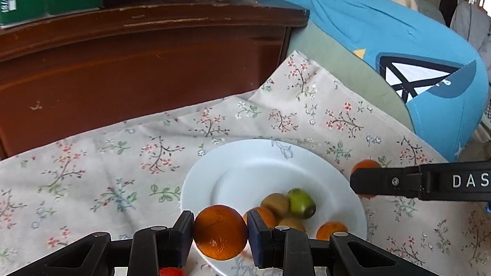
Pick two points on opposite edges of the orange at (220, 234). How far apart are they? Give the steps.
True size ≈ 3.1 cm
Edges: (220, 205), (220, 260)
Size in pixels = 260 - 205 = 55 px
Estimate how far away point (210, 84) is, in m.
0.388
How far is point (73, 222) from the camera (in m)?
0.237
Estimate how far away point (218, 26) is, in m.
0.326
